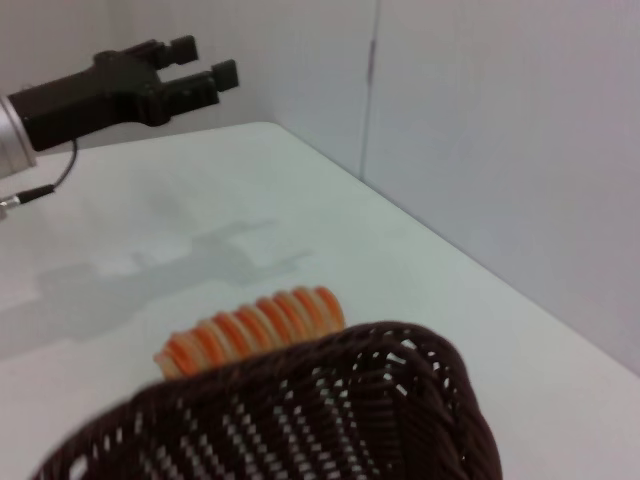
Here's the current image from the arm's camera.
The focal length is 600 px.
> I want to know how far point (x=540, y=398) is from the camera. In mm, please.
458 mm.
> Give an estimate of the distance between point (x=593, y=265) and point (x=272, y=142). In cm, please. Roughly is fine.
46 cm.
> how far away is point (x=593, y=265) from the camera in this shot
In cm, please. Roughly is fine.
50 cm.
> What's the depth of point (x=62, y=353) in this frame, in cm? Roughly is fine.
46 cm.
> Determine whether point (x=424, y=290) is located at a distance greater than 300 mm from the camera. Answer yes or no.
Yes.
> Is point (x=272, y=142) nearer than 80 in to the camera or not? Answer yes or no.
Yes.
